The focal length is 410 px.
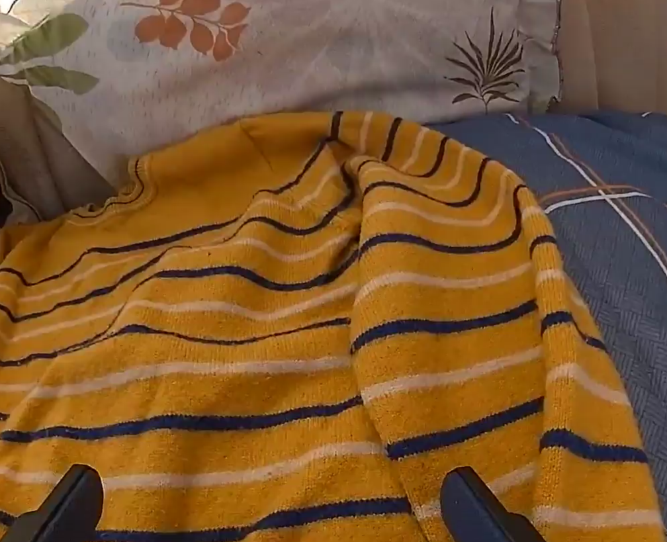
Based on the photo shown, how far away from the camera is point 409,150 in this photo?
0.273m

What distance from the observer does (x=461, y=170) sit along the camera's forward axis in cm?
23.9

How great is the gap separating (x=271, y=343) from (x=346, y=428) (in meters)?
0.047

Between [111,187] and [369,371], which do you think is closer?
[369,371]

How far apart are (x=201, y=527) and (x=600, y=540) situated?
12.7 cm

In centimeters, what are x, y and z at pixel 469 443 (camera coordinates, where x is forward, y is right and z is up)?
(12.3, 4.6, -5.4)

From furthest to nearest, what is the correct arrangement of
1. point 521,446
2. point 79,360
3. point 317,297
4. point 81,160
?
point 81,160 → point 317,297 → point 79,360 → point 521,446

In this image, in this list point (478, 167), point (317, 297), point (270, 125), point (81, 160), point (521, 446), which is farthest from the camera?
point (81, 160)

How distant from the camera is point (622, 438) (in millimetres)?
101

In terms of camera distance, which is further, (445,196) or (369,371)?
(445,196)

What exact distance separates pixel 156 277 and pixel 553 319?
6.81 inches

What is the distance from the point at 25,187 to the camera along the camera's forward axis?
36.1 centimetres

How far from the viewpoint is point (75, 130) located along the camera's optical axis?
307 mm

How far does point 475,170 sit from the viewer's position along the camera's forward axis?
226 millimetres

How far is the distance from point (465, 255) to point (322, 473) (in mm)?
116

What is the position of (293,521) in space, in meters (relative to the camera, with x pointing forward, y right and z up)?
(0.107, -0.010, -0.074)

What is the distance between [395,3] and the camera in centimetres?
25.9

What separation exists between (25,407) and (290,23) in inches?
11.41

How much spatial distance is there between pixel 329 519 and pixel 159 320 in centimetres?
10.9

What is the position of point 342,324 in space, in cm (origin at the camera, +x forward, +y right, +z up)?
(17.2, 0.4, -2.2)

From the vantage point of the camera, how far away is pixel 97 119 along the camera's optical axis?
0.298 metres

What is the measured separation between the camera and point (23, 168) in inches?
13.70
